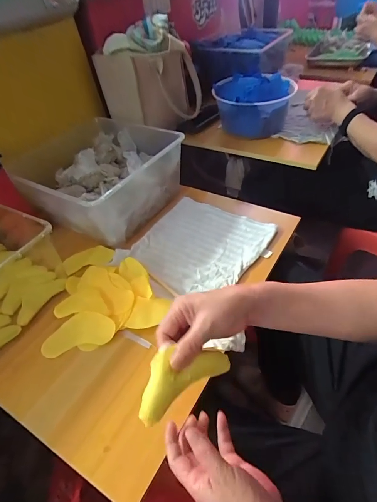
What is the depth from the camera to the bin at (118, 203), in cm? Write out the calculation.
Edges: (5, 168), (180, 168)
Actual size across the view: about 41.2 cm
Size in pixels = 180 - 5 = 175 px
Focal length: about 290 px
Depth = focal length * actual size / size in pixels = 290 * 41.2 / 175 = 68.3 cm
